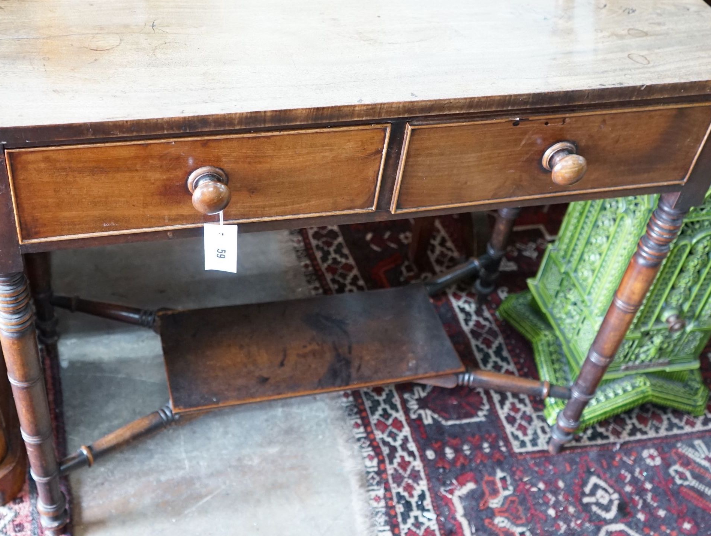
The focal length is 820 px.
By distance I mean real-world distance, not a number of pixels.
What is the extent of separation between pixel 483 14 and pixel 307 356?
745mm

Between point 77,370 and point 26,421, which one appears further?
point 77,370

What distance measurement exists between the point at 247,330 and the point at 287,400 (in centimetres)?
23

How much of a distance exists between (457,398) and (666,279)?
52 cm

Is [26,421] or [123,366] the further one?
[123,366]

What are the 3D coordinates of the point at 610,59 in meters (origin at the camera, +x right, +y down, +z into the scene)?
(0.36, -0.29, 1.16)

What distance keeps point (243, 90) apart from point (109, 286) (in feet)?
3.69

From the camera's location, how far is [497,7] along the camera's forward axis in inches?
49.2

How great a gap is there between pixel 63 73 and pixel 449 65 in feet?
1.63

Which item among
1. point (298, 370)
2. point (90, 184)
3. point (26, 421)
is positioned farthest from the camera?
point (298, 370)

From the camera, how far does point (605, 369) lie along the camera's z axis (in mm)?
1620

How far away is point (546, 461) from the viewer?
178 centimetres

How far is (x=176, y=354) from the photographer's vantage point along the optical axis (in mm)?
1602

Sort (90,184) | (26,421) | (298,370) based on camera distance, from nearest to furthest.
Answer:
1. (90,184)
2. (26,421)
3. (298,370)

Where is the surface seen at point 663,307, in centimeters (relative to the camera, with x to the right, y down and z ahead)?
(65, 8, 175)

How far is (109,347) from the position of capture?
6.12 feet

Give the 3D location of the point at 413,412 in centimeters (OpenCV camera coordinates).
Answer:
(13, 32, 182)

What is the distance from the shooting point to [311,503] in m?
1.64

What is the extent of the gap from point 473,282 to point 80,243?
127 cm

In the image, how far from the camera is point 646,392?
1.84m

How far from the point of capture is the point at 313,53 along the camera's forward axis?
110 centimetres

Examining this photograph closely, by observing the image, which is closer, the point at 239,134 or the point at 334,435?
the point at 239,134

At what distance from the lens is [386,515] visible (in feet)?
5.34
